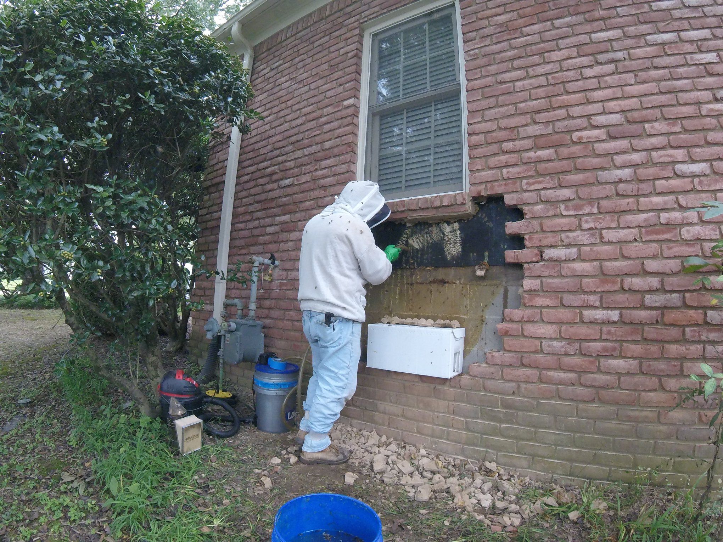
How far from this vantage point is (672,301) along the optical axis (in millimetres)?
2432

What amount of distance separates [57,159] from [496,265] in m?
3.30

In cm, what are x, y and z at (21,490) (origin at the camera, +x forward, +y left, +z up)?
(254, 211, -136)

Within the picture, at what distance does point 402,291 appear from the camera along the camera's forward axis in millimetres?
3396

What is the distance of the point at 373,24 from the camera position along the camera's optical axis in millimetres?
3980

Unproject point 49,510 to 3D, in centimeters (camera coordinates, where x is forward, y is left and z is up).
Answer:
(240, 183, -140)

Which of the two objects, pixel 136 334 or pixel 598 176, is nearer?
pixel 598 176

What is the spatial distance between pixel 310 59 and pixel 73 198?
266cm

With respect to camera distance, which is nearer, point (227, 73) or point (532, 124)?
point (532, 124)

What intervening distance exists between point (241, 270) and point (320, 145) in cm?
155

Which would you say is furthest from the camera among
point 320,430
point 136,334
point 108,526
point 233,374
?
point 233,374

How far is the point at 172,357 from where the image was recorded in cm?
496

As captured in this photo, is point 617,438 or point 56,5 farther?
point 56,5

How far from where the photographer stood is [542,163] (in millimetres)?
2824

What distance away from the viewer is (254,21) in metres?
4.71

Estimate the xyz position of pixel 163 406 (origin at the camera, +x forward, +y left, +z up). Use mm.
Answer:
(3115, 1500, -1029)

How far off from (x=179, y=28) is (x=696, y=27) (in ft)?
12.7

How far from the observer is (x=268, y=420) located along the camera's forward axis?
3328mm

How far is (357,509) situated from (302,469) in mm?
929

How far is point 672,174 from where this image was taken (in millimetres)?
2516

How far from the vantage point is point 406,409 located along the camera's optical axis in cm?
315

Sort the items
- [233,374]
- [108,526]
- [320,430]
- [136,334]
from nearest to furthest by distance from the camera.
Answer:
[108,526] < [320,430] < [136,334] < [233,374]

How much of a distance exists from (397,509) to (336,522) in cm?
53
